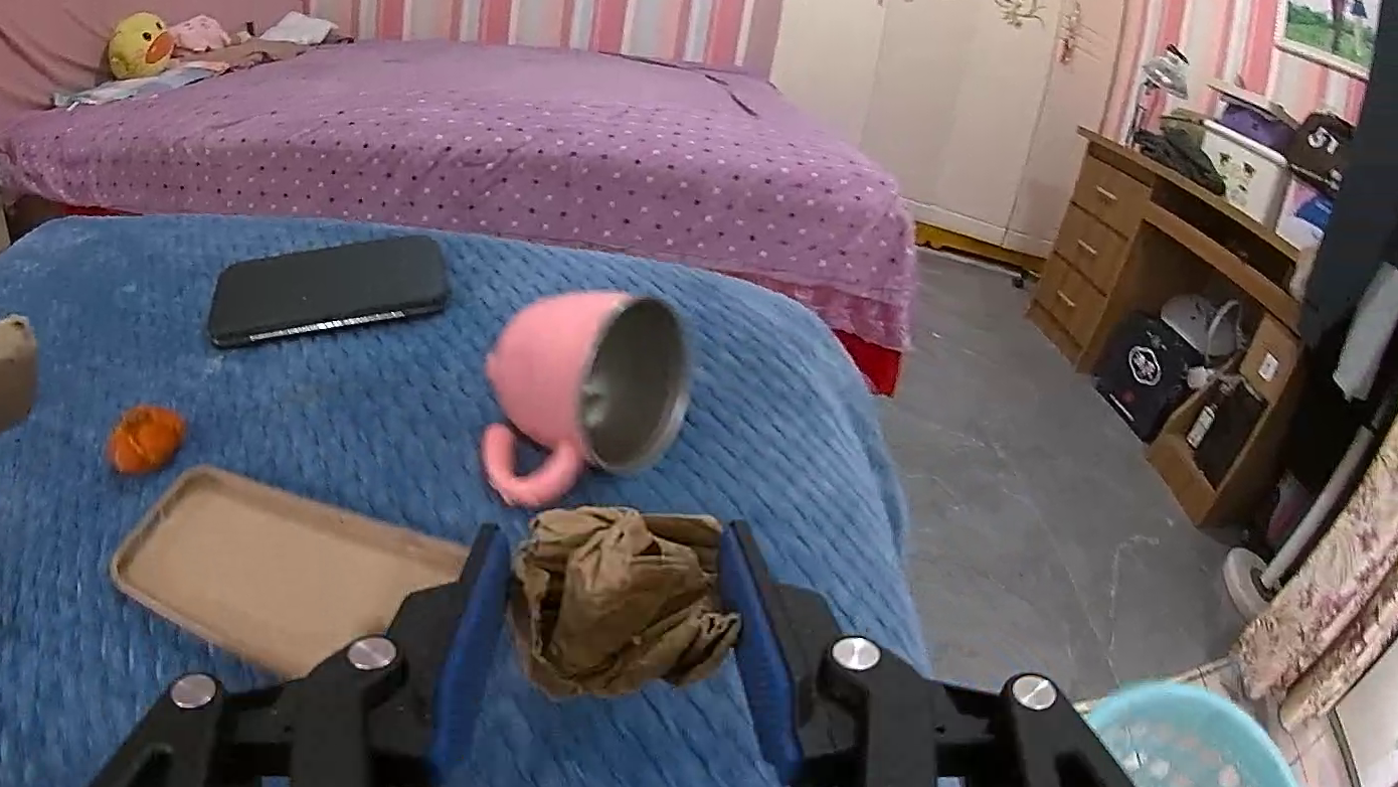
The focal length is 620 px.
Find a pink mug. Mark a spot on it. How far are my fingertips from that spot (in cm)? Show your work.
Where the fingertips would meet: at (615, 545), depth ≈ 12.9 cm
Pink mug: at (555, 374), depth ≈ 24.6 cm
Forward = object depth - fingertip depth = 24.6 - 12.9 = 11.7 cm
Right of the fingertips ≈ -2.3 cm
Down from the fingertips ≈ -3.6 cm
Straight-line distance = sqrt(forward^2 + right^2 + down^2) = sqrt(11.7^2 + (-2.3)^2 + (-3.6)^2) = 12.5 cm
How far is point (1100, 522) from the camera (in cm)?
100.0
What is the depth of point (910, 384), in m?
1.370
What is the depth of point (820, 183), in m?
0.915
